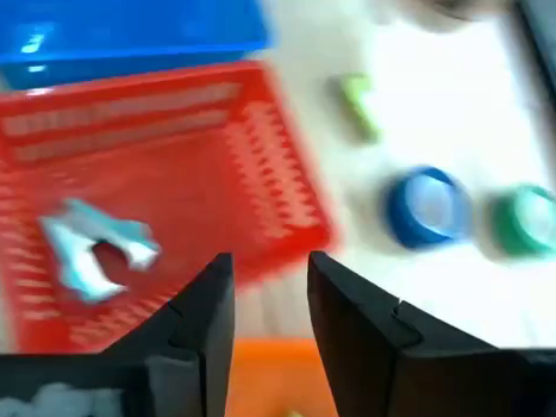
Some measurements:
Question: Is the pale blue stapler remover at (79, 260) further away from the camera than the point at (152, 168)? Return a boolean.
Answer: False

Question: Is the point at (154, 82) further away from the camera than the point at (278, 187)? Return a boolean.
Answer: False

Question: Is the point at (62, 173) further away from the camera than the point at (518, 198)? Return a boolean.
Answer: False

Question: Is the point at (491, 143) further away from the camera than the point at (323, 405)? Return a boolean.
Answer: True

Question: Distance between the point at (154, 82) and the pale blue stapler remover at (79, 260) please
Answer: It comes to 9.8 centimeters.

Question: If you measured straight from the point at (323, 405) to the point at (152, 168) with a ruler, what would you get?
Answer: It comes to 17.6 centimeters.

